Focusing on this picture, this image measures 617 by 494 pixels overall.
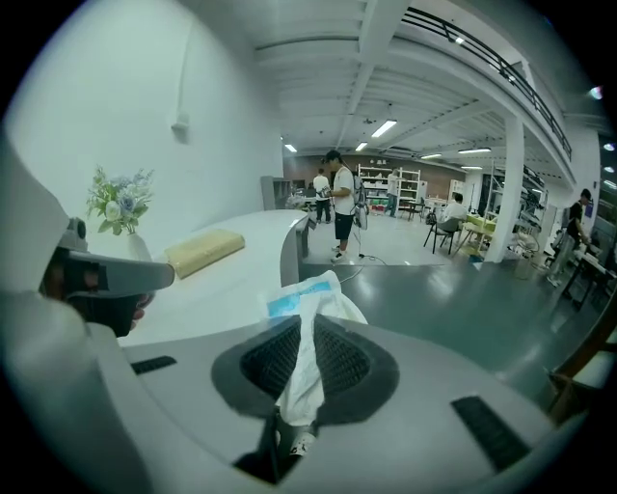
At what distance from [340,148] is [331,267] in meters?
4.728

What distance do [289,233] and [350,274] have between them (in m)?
1.174

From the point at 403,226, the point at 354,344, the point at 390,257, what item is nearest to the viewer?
the point at 354,344

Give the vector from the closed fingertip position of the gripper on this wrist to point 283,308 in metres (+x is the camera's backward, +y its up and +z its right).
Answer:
(-0.009, 0.000, -0.013)

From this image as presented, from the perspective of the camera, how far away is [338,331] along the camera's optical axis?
7.8 cm

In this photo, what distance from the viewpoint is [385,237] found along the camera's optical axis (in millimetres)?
2882

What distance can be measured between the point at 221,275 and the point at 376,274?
1.612m

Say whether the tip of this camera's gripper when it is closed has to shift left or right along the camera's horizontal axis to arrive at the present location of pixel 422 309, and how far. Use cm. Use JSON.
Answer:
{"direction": "right", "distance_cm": 102.5}

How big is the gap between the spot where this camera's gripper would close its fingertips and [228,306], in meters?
0.199

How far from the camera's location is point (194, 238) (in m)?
0.432

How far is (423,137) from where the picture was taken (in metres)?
2.836

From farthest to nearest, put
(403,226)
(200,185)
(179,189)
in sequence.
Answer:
(403,226)
(200,185)
(179,189)

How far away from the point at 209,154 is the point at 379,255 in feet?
8.051

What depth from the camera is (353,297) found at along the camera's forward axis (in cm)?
126.3

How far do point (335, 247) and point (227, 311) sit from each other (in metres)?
2.501

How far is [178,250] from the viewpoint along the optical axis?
350 millimetres

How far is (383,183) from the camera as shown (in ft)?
14.823

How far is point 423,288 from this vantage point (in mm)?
1270

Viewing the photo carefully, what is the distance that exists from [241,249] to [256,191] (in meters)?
1.137

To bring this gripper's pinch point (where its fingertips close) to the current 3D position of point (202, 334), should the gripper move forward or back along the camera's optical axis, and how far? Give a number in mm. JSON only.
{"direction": "forward", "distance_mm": 71}

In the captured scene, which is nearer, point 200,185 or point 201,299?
point 201,299

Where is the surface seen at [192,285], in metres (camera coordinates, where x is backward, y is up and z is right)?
(-0.283, -0.093, -0.271)

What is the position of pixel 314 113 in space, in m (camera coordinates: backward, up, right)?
(-2.507, 2.845, 0.150)

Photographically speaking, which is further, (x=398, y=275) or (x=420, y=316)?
(x=398, y=275)

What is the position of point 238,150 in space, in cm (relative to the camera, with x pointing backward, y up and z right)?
(-99.4, 77.3, -56.1)

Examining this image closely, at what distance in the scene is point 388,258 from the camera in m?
2.153

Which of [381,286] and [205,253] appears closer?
[205,253]
